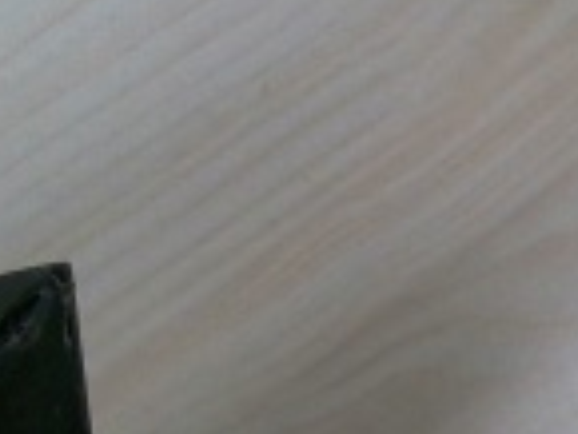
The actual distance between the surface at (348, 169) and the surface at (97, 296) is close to 0.055 metres.
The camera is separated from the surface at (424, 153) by 0.177 metres.
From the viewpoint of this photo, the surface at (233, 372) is 0.174 metres away.
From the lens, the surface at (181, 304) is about 0.176 metres away.
